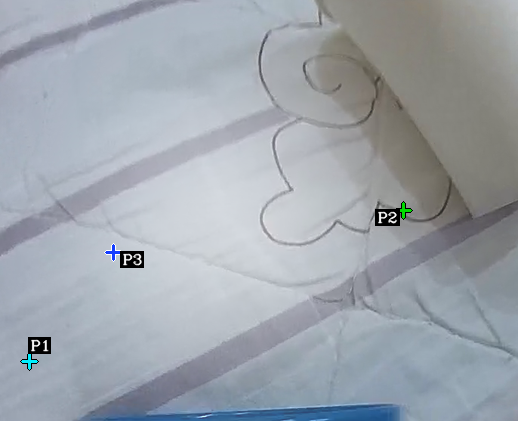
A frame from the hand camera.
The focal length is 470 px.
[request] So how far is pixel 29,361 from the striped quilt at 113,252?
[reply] around 0.038 m
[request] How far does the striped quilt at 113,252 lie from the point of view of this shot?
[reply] around 0.126 m
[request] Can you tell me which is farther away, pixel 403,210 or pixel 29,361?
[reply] pixel 403,210
